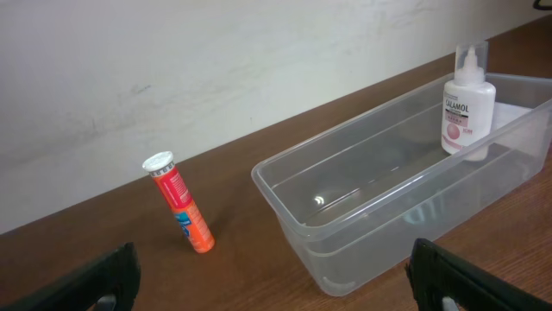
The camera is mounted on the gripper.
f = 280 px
The axial distance from the jaws to the container @ <366, 189> is 24.2 cm.
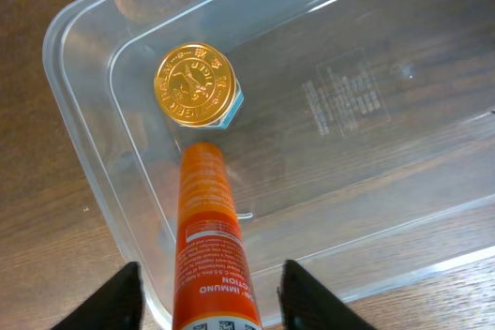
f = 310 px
The axial distance from the jaws to the gold-lidded jar @ <196, 83> is 7.7 cm.
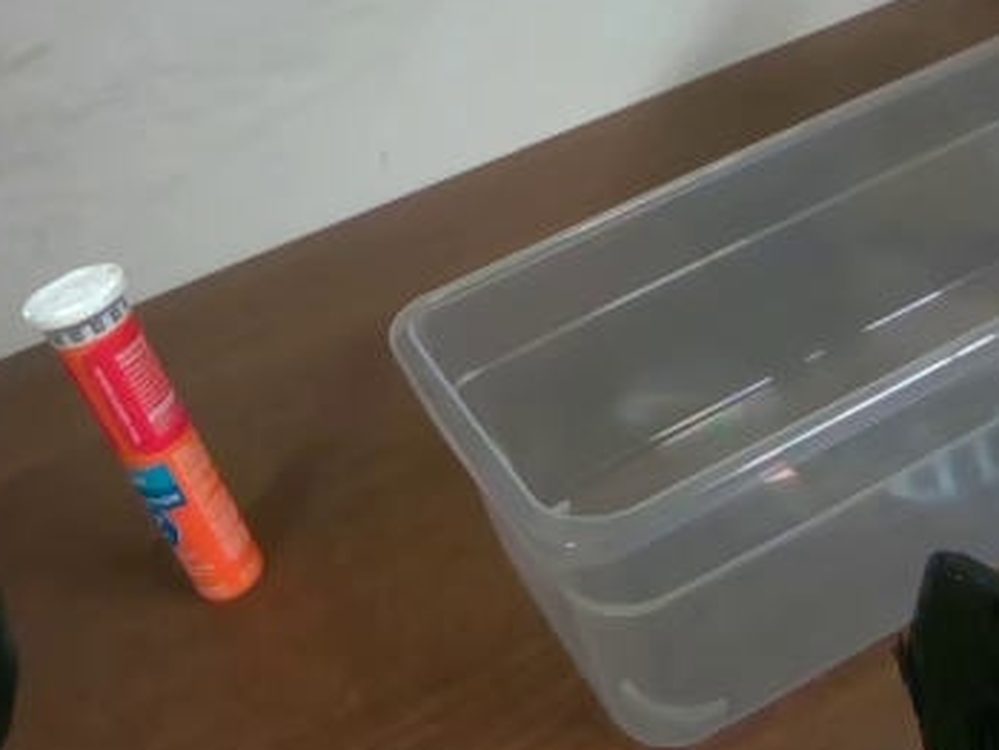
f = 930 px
The axial distance from the jaws to the container @ <845, 364> is 24.9 cm.
